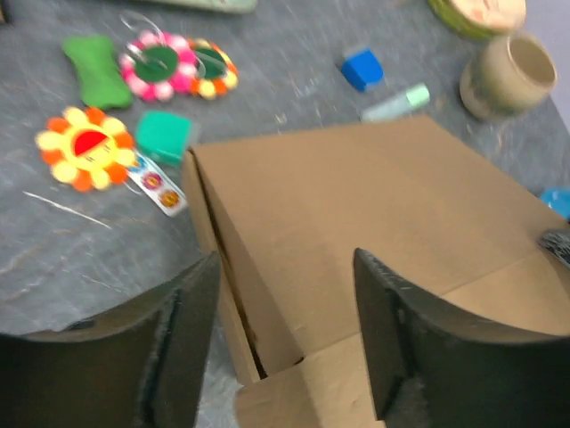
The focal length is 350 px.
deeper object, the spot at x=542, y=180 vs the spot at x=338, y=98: spot at x=542, y=180
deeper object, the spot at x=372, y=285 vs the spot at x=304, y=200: spot at x=304, y=200
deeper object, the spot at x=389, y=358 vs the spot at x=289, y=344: spot at x=289, y=344
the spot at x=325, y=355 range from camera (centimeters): 16.7
